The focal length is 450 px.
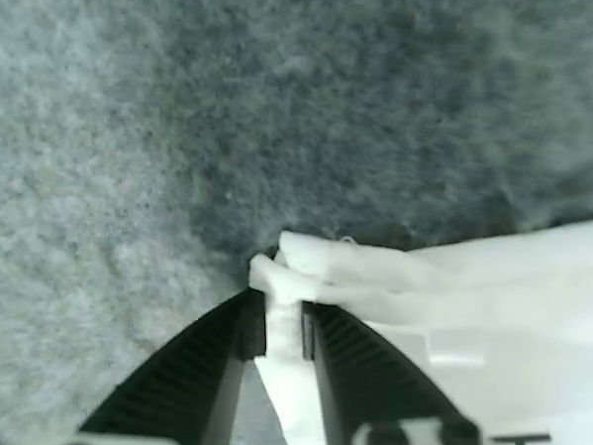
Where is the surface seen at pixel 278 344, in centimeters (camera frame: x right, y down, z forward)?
(-0.5, 3.6, 13.3)

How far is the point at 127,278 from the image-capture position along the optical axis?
12.0 cm

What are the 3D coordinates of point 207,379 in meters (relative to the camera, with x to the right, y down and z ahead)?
(-0.019, 0.033, 0.095)

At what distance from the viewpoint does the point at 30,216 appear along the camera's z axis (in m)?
0.107

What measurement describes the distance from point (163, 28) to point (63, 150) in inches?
1.40

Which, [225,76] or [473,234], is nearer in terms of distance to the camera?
[225,76]

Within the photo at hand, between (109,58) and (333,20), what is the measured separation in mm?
44

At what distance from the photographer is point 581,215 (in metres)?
0.120

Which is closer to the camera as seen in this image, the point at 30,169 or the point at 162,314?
the point at 30,169

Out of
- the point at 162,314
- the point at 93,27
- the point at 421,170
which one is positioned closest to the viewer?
the point at 93,27

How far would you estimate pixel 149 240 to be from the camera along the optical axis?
0.114 meters

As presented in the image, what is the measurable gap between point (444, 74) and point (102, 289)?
101 mm

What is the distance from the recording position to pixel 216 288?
12.4 cm

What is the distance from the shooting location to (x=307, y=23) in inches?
3.42

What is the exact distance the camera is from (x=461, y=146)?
0.104 metres

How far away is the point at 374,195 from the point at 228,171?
3.6cm

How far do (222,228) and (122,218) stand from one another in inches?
0.95

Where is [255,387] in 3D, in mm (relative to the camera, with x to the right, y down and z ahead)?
(-13, 52, 141)

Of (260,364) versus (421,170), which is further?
(260,364)

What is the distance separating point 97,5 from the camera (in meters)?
0.083

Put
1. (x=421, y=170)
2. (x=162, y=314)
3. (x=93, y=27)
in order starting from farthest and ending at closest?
(x=162, y=314), (x=421, y=170), (x=93, y=27)

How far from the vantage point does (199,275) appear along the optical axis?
0.397 ft

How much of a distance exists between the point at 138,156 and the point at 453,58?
0.071m
